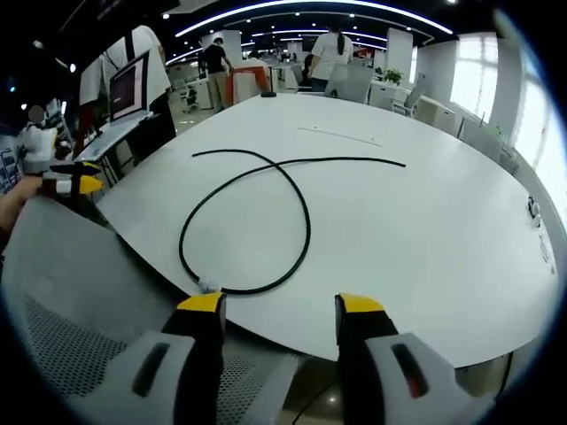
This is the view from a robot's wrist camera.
- Distance between the surface at (220, 177) and the surface at (185, 124) please
- About 143.2 inches.
- Distance between the surface at (370, 250) and the surface at (333, 103) please
- About 35.1 inches.
- Distance between the surface at (251, 96) and the surface at (385, 269) please
- About 111.1 inches.
- Is the surface at (185, 124) more in the foreground than the surface at (251, 96)? True or false?
- False.
- Tell me how far into the scene the surface at (333, 103) sits, measured from the camera.
- About 33.7 inches.
- I need to know: is the surface at (288, 359) nearer the camera than the surface at (385, 269) is? True or false?
- True.
